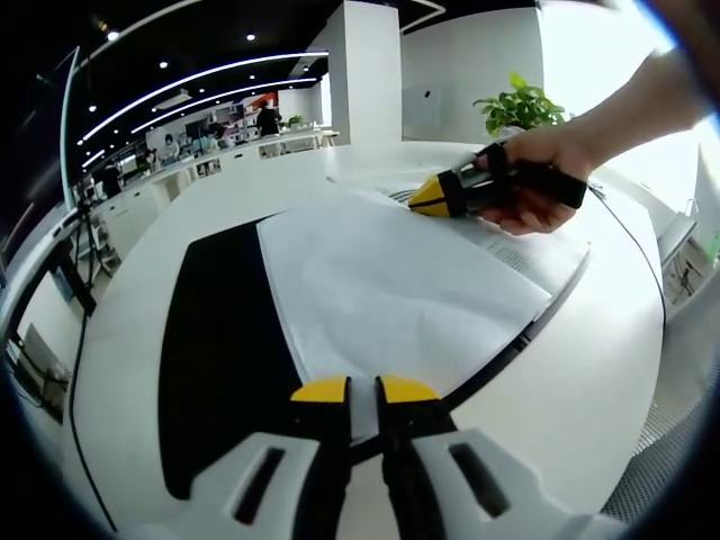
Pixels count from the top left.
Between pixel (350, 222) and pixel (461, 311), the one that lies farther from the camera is pixel (350, 222).
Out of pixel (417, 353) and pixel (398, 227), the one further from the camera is pixel (398, 227).
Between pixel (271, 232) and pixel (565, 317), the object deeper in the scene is pixel (271, 232).
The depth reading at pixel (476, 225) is 25 cm.
